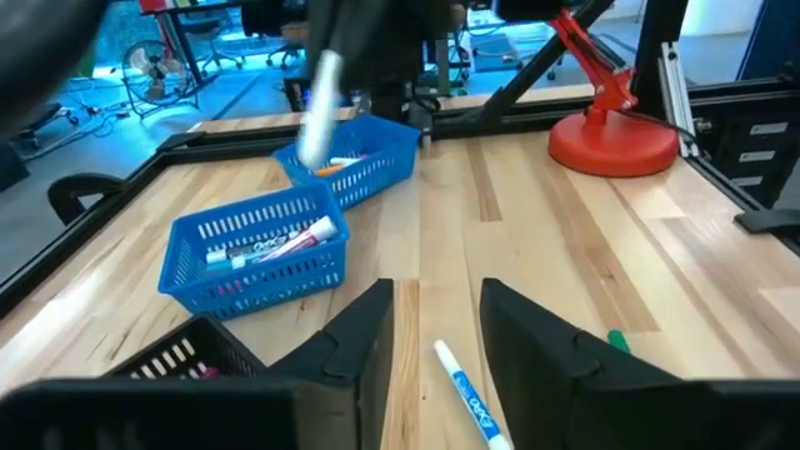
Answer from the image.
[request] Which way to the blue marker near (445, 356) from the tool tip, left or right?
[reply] Right
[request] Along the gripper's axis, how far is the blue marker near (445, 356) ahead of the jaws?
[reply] About 142 mm
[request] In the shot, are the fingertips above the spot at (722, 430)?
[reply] Yes
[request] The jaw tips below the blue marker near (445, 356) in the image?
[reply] No
